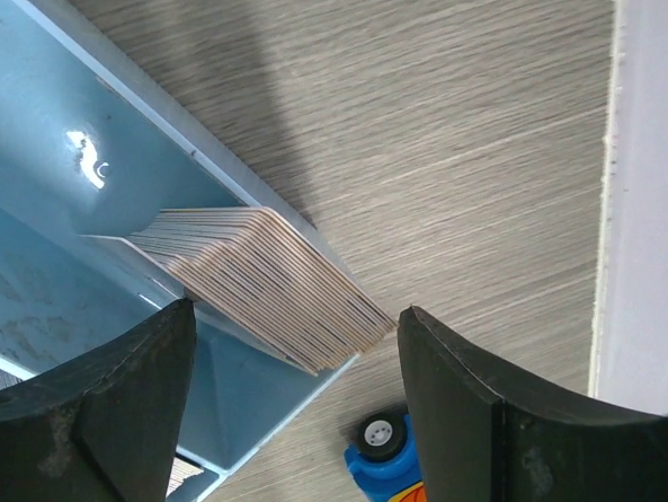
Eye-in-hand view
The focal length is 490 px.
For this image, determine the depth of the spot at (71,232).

17.7 centimeters

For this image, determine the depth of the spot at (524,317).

26.5 centimeters

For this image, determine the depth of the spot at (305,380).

16.4 centimeters

